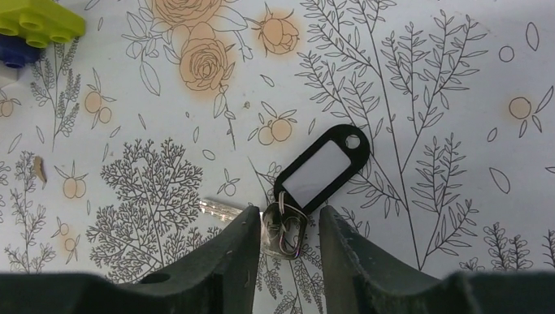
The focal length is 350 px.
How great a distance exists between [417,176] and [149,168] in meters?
0.128

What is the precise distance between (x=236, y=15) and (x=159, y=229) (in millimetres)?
111

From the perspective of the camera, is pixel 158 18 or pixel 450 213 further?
pixel 158 18

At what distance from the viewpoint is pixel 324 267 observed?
0.420 feet

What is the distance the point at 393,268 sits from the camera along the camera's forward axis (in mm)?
79

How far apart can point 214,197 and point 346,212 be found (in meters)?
0.063

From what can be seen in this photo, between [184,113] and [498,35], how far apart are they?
143 millimetres

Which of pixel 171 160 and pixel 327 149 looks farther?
pixel 171 160

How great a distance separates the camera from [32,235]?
19.7 cm

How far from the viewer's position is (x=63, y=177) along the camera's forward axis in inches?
7.63

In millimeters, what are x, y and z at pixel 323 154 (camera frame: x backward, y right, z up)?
(-154, 20, 1)

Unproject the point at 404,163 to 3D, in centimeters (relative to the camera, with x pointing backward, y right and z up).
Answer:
(-14.5, 5.3, -0.3)

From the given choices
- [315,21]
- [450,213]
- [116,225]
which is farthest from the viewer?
[116,225]

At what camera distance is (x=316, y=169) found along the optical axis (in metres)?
0.154

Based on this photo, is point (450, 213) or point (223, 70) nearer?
point (450, 213)

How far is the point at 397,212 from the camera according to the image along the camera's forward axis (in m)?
0.144

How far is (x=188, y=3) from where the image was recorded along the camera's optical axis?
180 mm

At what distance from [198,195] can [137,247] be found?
0.043 meters

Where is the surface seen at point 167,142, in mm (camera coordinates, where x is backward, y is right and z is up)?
(-177, -54, 7)

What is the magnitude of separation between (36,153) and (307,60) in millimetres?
159

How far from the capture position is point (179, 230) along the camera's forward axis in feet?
0.564

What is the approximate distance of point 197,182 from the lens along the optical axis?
0.171 meters

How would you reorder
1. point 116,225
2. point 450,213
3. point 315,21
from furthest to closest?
point 116,225 > point 315,21 > point 450,213
